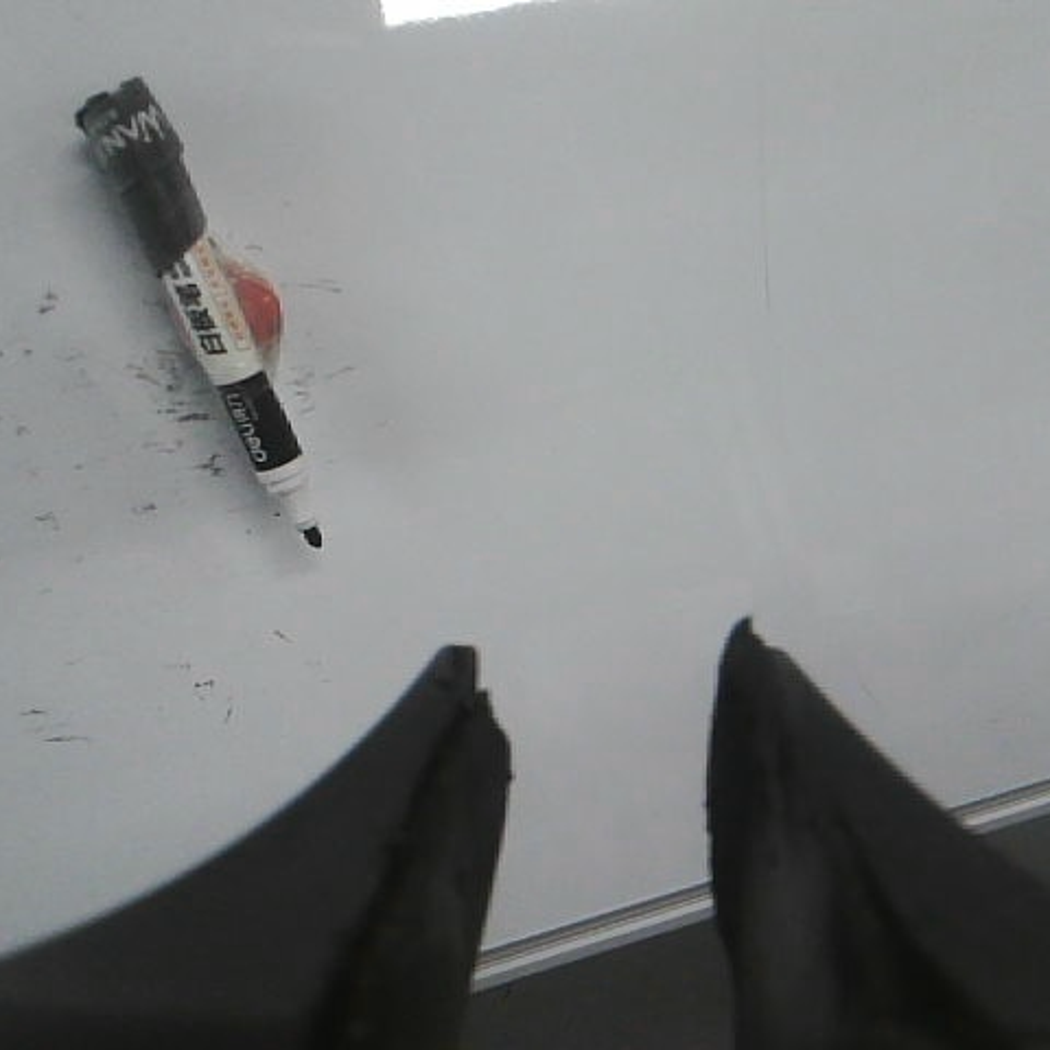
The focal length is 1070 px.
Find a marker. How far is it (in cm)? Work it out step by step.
Pixel: (134, 143)
Edges: (109, 93), (309, 499)
Apparent size = √((309 − 109)² + (499 − 93)²) = 453 px
Actual size ≈ 12.2 cm
Depth = focal length × actual size / apparent size = 1070 × 12.2 / 453 = 28.8 cm
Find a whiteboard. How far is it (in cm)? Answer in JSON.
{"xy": [823, 318], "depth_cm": 37.3}
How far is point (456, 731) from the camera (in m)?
0.100
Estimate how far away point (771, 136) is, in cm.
34.7
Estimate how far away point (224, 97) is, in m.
0.304
